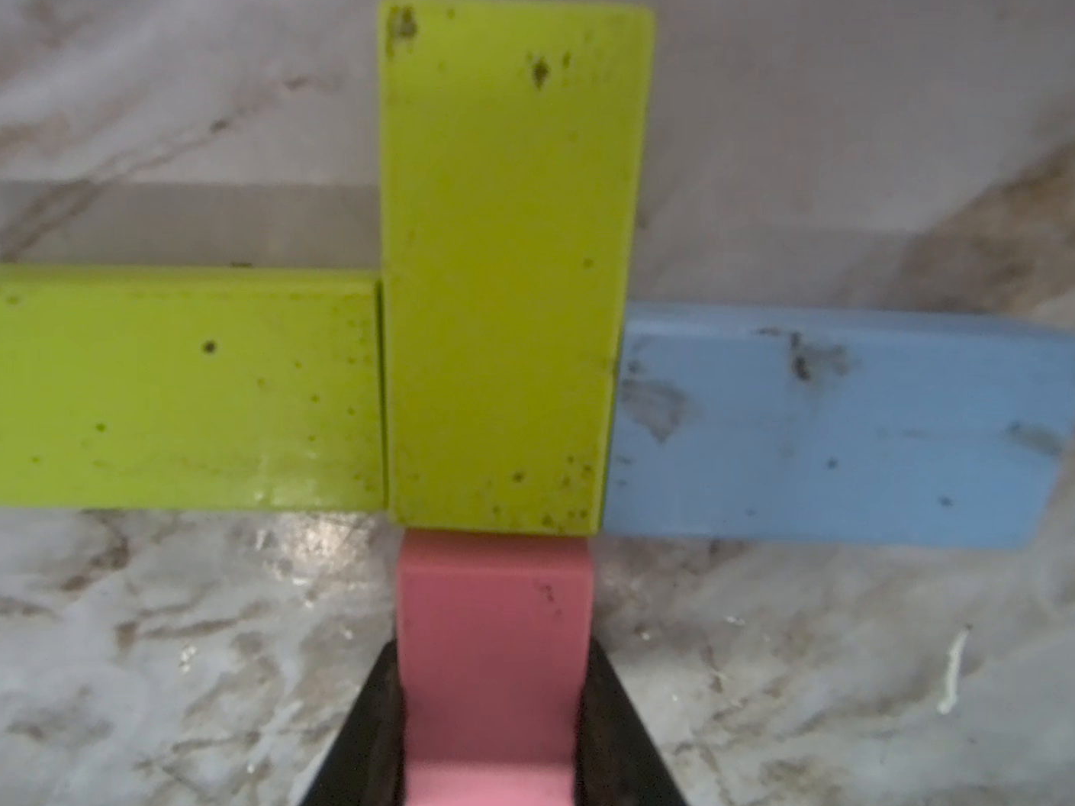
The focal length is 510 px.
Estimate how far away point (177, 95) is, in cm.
6.9
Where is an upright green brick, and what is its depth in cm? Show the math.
Location: (513, 262)
Edge pixels: (381, 260), (628, 271)
Size in pixels = √((628 − 381)² + (271 − 260)²) = 247 px
Actual size ≈ 2.9 cm
Distance = focal length × actual size / size in pixels = 510 × 2.9 / 247 = 6.0 cm
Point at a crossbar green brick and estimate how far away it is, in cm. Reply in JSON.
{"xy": [143, 388], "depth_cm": 6.5}
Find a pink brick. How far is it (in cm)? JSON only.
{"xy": [494, 604], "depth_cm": 7.3}
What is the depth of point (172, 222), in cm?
7.4
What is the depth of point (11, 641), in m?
0.096
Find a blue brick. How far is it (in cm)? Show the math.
Location: (842, 428)
Edge pixels: (613, 418), (1072, 435)
Size in pixels = √((1072 − 613)² + (435 − 418)²) = 459 px
Actual size ≈ 6.0 cm
Distance = focal length × actual size / size in pixels = 510 × 6.0 / 459 = 6.7 cm
